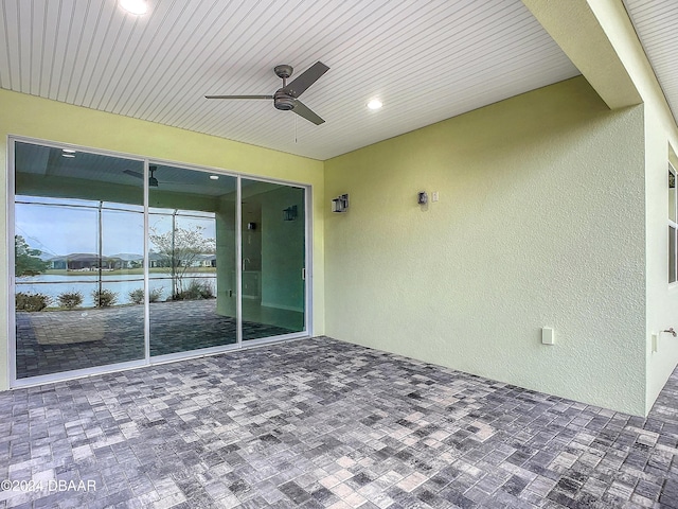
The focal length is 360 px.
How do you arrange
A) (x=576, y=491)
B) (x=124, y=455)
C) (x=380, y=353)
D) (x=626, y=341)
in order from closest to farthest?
(x=576, y=491), (x=124, y=455), (x=626, y=341), (x=380, y=353)

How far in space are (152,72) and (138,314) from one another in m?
2.69

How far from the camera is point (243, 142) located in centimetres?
514

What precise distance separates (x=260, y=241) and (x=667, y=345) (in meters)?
4.96

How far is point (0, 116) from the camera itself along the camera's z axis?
3479 mm

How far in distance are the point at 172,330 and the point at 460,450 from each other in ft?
12.0

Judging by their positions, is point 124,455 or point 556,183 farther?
point 556,183

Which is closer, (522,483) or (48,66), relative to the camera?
(522,483)

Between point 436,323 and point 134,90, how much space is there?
4.08 meters

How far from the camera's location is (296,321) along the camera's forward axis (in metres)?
5.87

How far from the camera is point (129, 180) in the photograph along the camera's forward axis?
170 inches

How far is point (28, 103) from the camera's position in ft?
11.8

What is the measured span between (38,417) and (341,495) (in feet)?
8.62

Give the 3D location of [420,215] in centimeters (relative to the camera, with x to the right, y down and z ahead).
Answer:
(102, -48, 454)

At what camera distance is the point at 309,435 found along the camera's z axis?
261 cm

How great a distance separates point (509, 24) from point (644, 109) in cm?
136

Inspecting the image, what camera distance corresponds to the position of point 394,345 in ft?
16.0

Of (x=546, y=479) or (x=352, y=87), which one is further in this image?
(x=352, y=87)

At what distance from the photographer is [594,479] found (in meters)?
2.09

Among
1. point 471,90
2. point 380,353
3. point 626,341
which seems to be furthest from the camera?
point 380,353

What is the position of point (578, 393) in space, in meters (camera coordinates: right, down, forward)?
(2.11, 1.23, 3.19)

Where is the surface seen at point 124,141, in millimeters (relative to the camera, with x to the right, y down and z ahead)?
(-2482, -1306, 4191)

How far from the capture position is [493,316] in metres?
3.80
